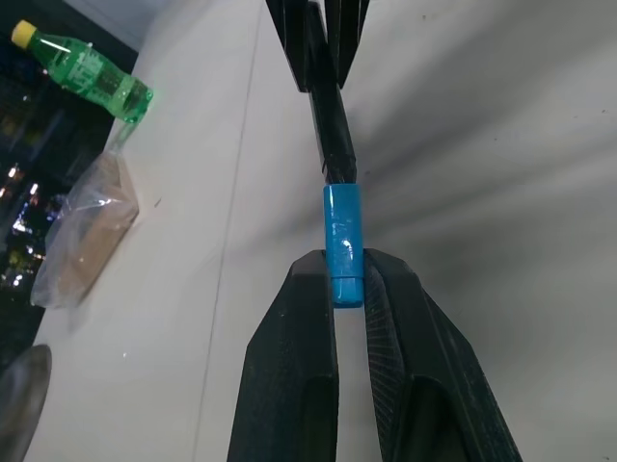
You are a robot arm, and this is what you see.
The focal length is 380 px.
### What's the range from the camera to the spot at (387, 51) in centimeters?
roughly 20.4 cm

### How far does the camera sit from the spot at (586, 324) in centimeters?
roughly 10.1 cm

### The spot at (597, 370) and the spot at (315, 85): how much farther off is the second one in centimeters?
roughly 3.0 cm

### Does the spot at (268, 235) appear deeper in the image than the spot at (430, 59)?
yes

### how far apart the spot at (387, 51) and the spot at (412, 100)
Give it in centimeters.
roughly 4.6 cm

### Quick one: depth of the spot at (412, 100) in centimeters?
roughly 17.7 cm

